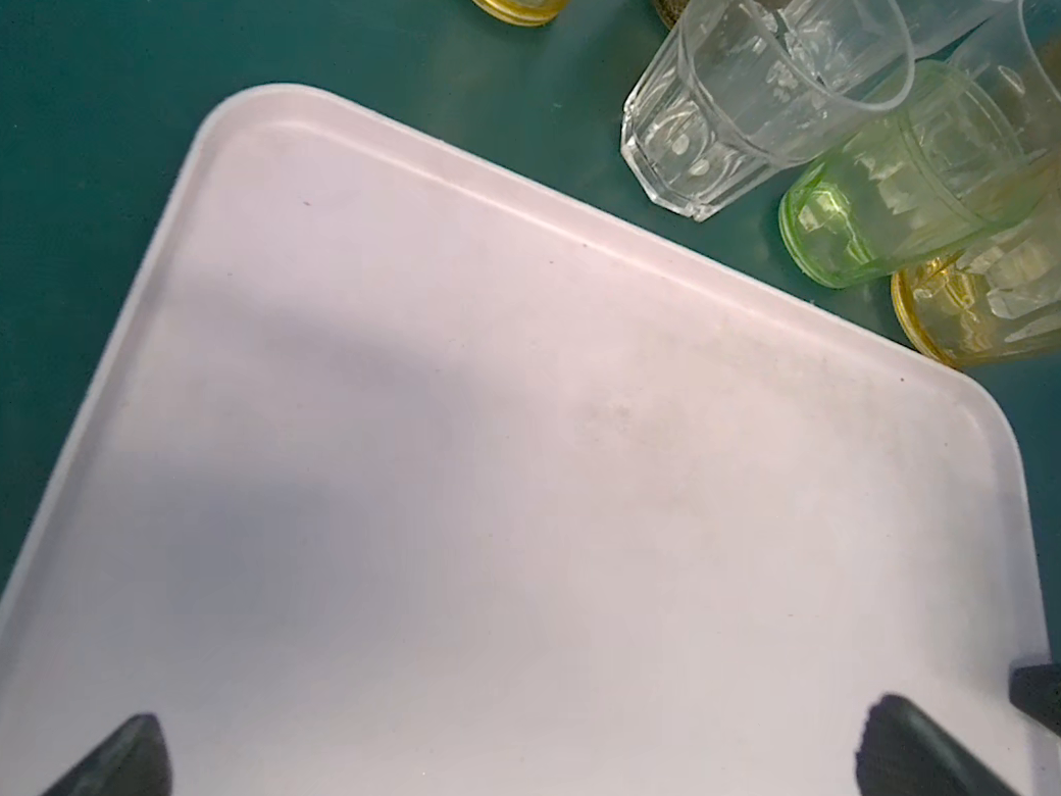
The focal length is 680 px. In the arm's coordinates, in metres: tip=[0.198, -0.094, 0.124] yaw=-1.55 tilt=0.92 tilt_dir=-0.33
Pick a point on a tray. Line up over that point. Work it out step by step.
Tray: at (508, 532)
Where the gripper would land: (341, 686)
Gap right in the picture ≈ 0.050 m
Gap up in the picture ≈ 0.041 m
Picture right, in the arm's axes = (cos(yaw), sin(yaw)) = (cos(-1.55), sin(-1.55)) = (0.021, -1.000)
Picture up, in the arm's axes = (-sin(yaw), cos(yaw)) = (1.000, 0.021)
Move = gap right · picture right + gap up · picture up = 0.050 · (0.021, -1.000) + 0.041 · (1.000, 0.021) = (0.042, -0.049) m
Target = tip + move = (0.198, -0.094) + (0.042, -0.049) = (0.240, -0.143) m
Distance to move = √(0.042² + (-0.049)²) = 0.065 m
Already lined up (within 0.02 m)? 0.065 ≥ 0.02, so no
